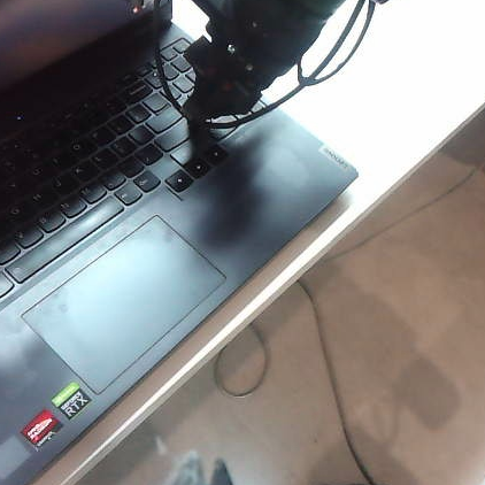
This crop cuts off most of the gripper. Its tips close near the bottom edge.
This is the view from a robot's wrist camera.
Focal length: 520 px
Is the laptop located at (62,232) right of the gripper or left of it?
Left
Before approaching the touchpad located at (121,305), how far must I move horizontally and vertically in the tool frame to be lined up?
Left: 0.086 meters; down: 0.118 meters
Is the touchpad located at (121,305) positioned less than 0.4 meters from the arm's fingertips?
Yep
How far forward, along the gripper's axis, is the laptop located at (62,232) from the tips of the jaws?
0.280 meters
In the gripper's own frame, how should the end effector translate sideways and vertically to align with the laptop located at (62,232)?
Left: 0.133 meters; down: 0.082 meters
